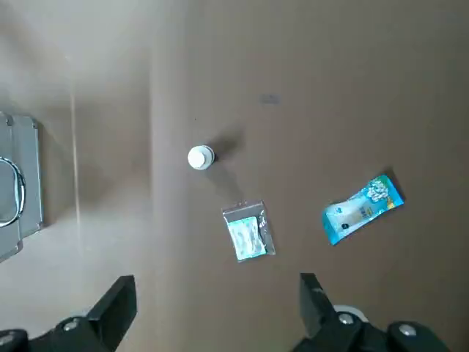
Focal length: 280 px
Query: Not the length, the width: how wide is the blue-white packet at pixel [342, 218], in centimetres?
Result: Looks like 6.4 centimetres.
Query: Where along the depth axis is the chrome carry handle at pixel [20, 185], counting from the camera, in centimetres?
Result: 54.6 centimetres from the camera.
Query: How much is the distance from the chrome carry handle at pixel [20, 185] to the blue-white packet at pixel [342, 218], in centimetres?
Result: Estimated: 65.2 centimetres.
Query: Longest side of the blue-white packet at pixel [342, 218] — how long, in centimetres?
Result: I'd say 16.7 centimetres.
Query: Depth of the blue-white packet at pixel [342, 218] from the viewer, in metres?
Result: The camera is 0.603 metres from the blue-white packet at pixel [342, 218].
